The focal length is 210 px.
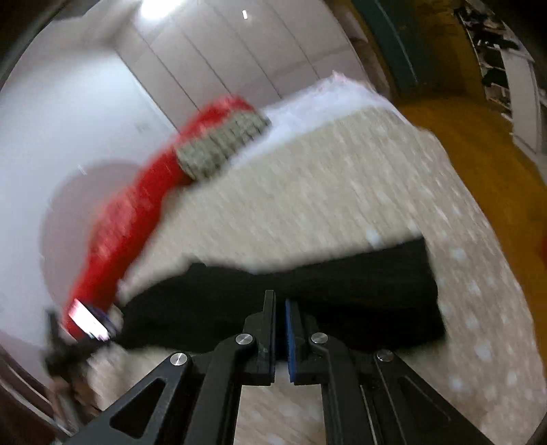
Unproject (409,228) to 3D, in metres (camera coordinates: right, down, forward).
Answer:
(0.136, -0.015, 0.182)

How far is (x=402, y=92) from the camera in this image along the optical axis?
182.6 centimetres

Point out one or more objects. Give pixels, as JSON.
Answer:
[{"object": "pants", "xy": [359, 301]}]

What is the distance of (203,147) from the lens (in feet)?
2.396

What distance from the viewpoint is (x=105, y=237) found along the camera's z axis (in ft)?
2.349

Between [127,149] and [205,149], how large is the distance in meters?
1.519

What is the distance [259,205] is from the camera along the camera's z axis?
37.9cm

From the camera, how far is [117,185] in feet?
4.591

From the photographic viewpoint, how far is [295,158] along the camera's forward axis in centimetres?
42.7

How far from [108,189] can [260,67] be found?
1737 mm

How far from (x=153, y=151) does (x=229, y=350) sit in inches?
91.64

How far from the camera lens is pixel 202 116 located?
3.506 ft

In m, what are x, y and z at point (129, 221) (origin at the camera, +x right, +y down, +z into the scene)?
(-0.528, -0.080, 0.635)

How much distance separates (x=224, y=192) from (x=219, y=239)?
0.164 metres

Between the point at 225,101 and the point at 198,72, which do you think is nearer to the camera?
the point at 225,101

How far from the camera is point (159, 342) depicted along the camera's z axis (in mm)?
262

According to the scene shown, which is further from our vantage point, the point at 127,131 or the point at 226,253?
the point at 127,131

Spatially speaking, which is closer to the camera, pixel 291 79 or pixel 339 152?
pixel 339 152
